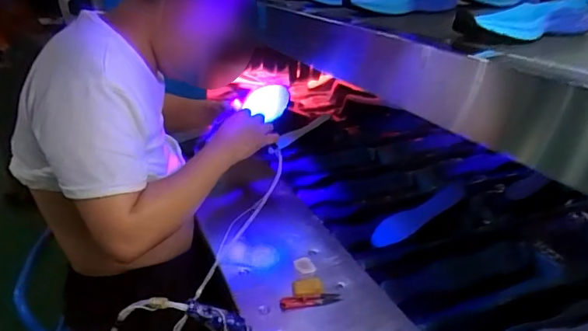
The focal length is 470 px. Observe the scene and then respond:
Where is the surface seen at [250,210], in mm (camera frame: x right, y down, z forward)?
(-96, 99, 1015)

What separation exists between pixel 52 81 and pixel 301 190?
0.68 metres

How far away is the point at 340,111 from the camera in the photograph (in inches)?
73.84

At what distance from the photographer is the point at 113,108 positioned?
75.5cm

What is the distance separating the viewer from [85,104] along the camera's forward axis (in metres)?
0.74

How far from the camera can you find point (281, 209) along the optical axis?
1059mm

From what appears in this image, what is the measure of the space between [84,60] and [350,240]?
0.67 metres

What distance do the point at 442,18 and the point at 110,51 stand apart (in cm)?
65.0

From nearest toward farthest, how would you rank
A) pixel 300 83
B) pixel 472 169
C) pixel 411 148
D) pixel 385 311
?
1. pixel 385 311
2. pixel 472 169
3. pixel 411 148
4. pixel 300 83

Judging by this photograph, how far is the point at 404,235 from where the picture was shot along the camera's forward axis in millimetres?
1006

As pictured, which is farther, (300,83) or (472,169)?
(300,83)

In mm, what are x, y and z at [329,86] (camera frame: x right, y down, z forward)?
(159, -354, 2092)

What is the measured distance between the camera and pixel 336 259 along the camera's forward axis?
2.933 feet

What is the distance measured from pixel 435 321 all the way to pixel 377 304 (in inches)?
4.34

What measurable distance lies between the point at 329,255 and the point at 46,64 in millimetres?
589

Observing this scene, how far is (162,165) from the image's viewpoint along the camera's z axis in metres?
0.92

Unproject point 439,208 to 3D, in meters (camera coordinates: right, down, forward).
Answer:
(0.319, 0.095, 1.025)

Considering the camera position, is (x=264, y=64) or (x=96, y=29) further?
(x=264, y=64)

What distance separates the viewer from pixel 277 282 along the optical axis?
83.7 cm

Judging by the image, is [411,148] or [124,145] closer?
[124,145]

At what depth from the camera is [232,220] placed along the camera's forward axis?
3.290ft

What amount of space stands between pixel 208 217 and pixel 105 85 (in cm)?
38.4

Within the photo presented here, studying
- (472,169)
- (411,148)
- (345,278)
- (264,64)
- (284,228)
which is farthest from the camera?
(264,64)
